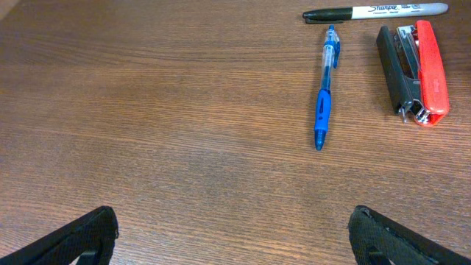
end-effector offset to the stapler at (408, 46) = Right by 151 mm, up by 49 mm, forward by 149 mm.
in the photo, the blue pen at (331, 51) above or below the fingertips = Above.
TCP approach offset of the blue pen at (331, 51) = 173 mm.
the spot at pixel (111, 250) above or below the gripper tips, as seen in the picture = Below.
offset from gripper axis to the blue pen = Right by 93 mm, up by 41 mm.
